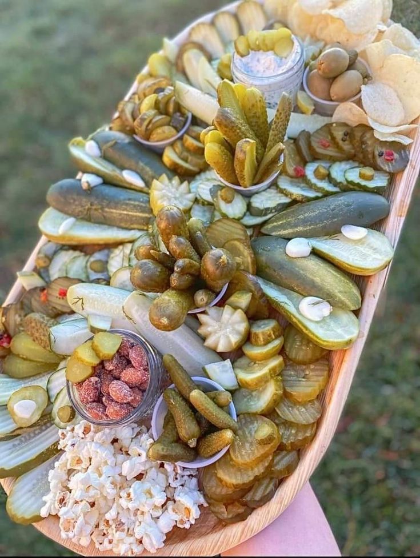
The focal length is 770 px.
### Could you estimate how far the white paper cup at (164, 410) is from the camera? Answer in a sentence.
The white paper cup at (164, 410) appears at a camera distance of 66.9 cm.

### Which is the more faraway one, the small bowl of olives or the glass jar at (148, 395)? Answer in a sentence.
Of the small bowl of olives and the glass jar at (148, 395), the one with the larger depth is the small bowl of olives.

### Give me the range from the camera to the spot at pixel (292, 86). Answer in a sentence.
The spot at pixel (292, 86) lies at roughly 76.8 cm from the camera.

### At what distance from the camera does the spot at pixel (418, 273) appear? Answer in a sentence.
The distance from the camera to the spot at pixel (418, 273) is 102.7 cm.

